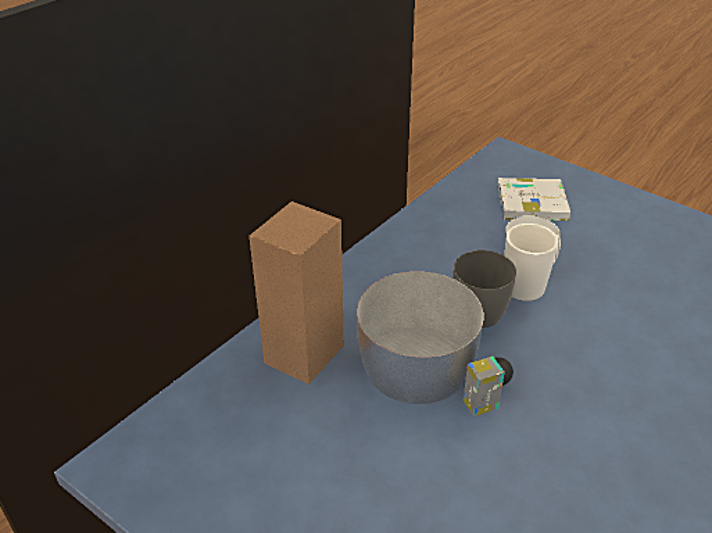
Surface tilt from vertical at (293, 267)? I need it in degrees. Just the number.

0

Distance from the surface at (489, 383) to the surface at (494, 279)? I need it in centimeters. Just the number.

25.8

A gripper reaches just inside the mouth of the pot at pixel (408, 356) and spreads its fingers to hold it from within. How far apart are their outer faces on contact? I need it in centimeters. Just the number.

18.2

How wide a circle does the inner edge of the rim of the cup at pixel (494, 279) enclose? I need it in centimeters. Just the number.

9.6

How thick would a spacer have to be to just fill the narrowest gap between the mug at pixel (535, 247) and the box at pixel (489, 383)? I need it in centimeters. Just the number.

21.9

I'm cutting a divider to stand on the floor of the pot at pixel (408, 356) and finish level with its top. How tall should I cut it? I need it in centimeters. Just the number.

10.6

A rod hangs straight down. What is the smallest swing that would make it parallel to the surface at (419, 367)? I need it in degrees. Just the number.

1

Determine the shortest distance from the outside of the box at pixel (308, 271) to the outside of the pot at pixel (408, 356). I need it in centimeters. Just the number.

2.8

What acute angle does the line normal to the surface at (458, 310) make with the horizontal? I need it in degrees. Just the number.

5

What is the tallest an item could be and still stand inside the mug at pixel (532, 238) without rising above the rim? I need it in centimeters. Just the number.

10.2

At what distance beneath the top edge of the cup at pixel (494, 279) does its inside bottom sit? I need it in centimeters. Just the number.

9.0

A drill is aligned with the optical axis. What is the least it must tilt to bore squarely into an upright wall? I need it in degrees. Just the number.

39

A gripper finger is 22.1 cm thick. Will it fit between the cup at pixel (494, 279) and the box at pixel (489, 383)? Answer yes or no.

no

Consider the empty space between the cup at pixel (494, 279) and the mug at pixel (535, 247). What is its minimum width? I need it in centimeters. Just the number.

1.6

